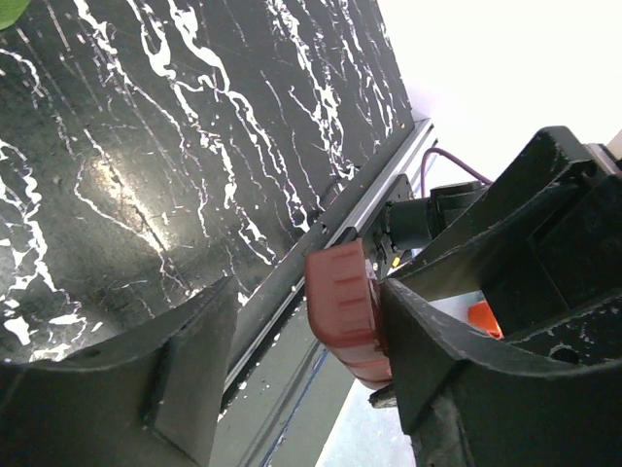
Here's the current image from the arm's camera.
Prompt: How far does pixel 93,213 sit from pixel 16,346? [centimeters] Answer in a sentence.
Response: That's roughly 7.6 centimeters.

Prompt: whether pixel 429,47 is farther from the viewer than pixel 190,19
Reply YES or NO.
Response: YES

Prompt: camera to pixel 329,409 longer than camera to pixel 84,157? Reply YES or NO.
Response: YES

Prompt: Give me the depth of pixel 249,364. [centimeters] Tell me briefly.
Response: Approximately 29.5 centimeters.

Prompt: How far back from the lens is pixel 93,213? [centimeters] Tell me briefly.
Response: 21.3 centimeters.

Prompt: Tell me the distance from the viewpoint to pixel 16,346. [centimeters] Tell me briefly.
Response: About 17.9 centimeters from the camera.

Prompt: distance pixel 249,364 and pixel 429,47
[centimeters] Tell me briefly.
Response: About 59.2 centimeters apart.

